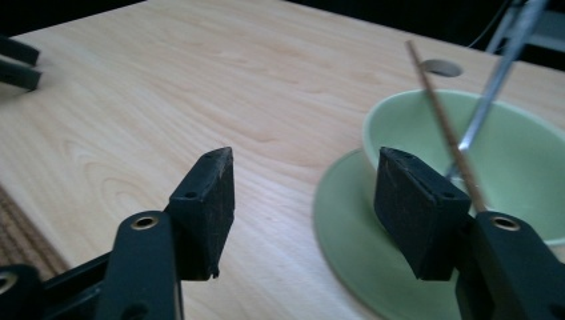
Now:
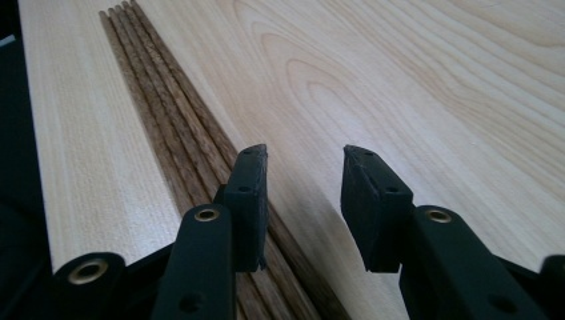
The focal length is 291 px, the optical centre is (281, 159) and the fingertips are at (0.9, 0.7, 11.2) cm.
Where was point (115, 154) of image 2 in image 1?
out of view
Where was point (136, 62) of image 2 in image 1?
out of view
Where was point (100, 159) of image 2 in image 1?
out of view
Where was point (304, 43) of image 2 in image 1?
[117, 165]
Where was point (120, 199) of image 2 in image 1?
out of view
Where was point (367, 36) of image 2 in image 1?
[160, 153]
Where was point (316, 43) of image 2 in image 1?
[125, 164]
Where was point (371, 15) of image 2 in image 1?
[165, 138]
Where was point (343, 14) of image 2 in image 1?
[146, 139]
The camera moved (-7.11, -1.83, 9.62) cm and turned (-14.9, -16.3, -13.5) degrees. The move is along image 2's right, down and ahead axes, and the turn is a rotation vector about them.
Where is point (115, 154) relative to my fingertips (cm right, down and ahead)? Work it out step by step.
In image 1: out of view, so can't triangulate
Estimated depth ≈ 14.0 cm
Right of the camera = (x − centre x) × depth ÷ focal length = (115 − 281) × 14.0 ÷ 291 = -8.0 cm
Down from the camera = (y − centre y) × depth ÷ focal length = (154 − 159) × 14.0 ÷ 291 = -0.2 cm
From the fingertips = (right, down, depth) − fingertips = (-8.0, -0.2, 14.0) − (0.9, 0.7, 11.2) = (-8.9, -0.9, 2.8) cm
Between the fingers? no
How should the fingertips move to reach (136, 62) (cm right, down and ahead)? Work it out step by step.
In image 1: out of view, so can't triangulate
Estimated depth ≈ 17.3 cm
Right of the camera ≈ -8.7 cm
Down from the camera ≈ -5.9 cm
From the fingertips = (right, down, depth) − fingertips = (-8.7, -5.9, 17.3) − (0.9, 0.7, 11.2) = (-9.6, -6.6, 6.1) cm
Between the fingers? no
